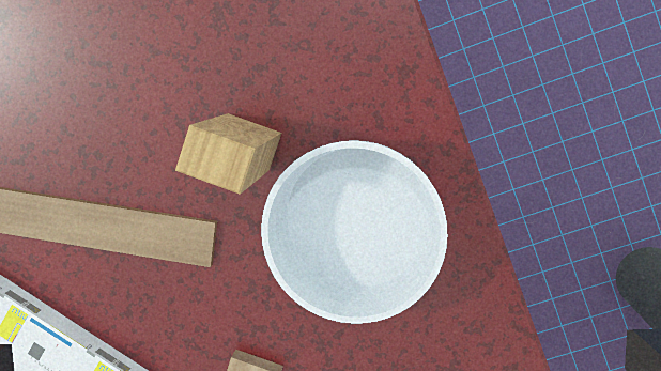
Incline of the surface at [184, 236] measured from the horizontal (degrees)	0 deg
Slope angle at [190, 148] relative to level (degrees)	1 deg
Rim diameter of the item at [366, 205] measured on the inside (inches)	3.1 inches
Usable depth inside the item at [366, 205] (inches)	1.2 inches
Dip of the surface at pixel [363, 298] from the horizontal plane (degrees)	82 deg
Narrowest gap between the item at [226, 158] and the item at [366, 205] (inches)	0.3 inches
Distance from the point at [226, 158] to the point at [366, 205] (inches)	3.5 inches
